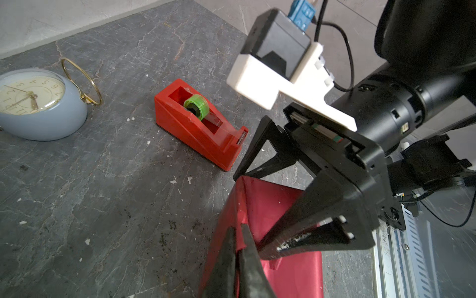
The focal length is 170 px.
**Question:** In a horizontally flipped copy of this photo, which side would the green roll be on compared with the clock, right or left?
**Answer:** Left.

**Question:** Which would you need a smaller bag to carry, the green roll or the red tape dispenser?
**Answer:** The green roll.

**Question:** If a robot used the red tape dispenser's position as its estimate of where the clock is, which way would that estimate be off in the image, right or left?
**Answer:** Right.

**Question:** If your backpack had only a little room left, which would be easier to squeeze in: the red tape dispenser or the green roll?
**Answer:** The green roll.

